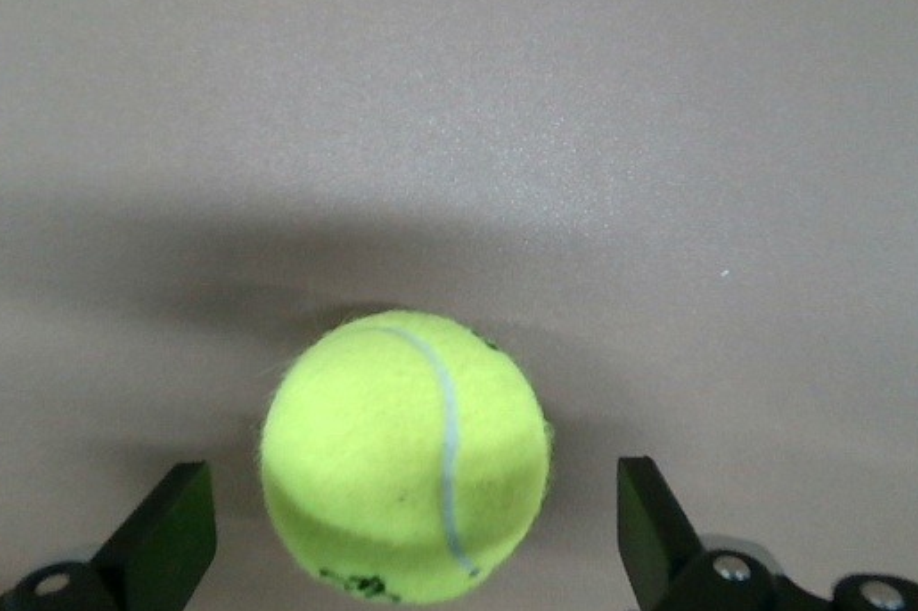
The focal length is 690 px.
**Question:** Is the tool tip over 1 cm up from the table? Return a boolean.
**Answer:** True

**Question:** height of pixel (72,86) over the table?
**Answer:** 0.0 cm

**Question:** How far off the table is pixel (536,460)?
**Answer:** 3.9 cm

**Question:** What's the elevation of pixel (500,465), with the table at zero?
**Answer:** 4.7 cm

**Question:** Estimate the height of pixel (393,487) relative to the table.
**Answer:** 5.2 cm

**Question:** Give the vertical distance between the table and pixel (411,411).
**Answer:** 4.8 cm

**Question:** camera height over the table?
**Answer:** 19.2 cm

